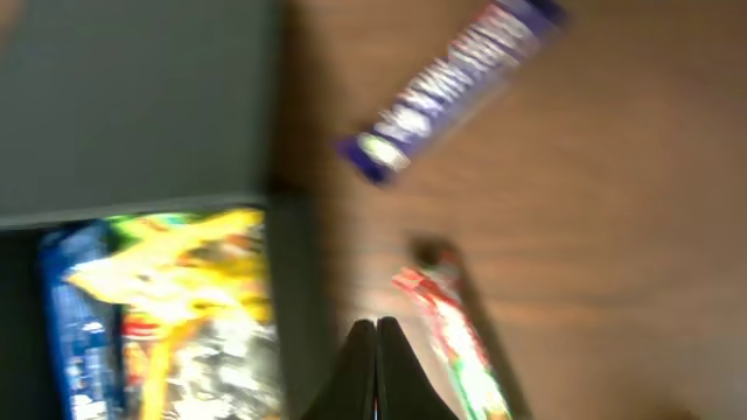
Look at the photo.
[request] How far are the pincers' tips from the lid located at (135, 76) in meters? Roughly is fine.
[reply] 0.23
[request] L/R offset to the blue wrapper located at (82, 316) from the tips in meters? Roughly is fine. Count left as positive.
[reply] 0.19
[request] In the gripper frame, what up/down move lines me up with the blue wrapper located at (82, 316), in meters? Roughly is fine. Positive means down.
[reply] 0.10
